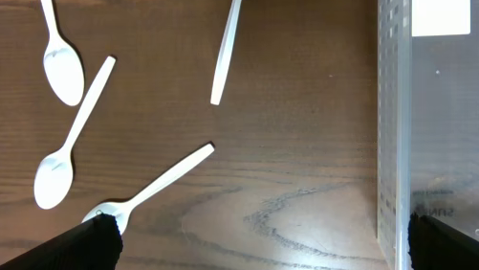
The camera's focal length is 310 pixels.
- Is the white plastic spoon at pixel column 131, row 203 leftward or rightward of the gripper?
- left
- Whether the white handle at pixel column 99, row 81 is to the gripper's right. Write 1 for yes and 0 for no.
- 0
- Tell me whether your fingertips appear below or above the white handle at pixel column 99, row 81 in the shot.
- below
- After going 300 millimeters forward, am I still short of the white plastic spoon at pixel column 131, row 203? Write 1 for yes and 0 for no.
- 0
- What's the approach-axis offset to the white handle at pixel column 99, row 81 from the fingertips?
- around 21.5 centimeters
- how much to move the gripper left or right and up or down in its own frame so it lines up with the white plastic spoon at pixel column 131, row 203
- left 12.6 centimeters, down 13.3 centimeters
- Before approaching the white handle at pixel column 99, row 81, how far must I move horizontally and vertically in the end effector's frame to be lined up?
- left 15.5 centimeters, down 2.4 centimeters
